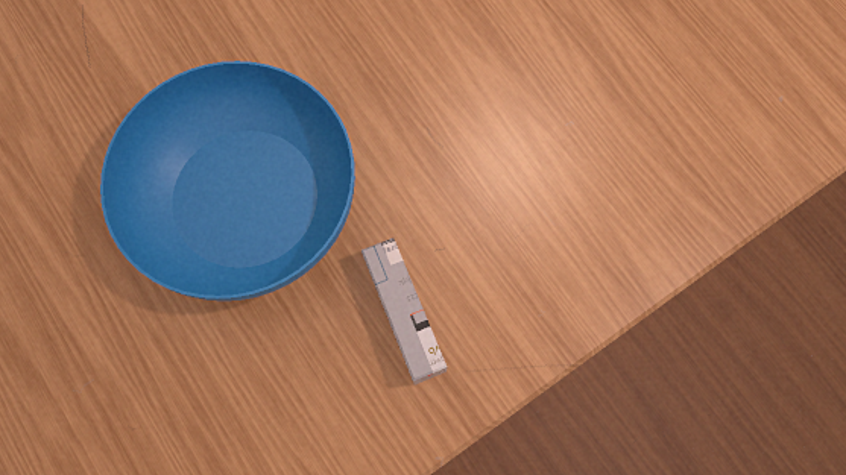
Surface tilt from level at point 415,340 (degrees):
0 degrees
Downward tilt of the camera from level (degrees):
74 degrees
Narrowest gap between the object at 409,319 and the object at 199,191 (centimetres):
1 centimetre
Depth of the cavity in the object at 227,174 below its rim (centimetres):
3 centimetres
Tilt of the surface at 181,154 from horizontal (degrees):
33 degrees
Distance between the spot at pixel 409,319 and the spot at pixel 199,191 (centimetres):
10 centimetres
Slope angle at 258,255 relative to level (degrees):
1 degree
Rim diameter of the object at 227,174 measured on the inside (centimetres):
9 centimetres
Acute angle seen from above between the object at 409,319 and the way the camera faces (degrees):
18 degrees
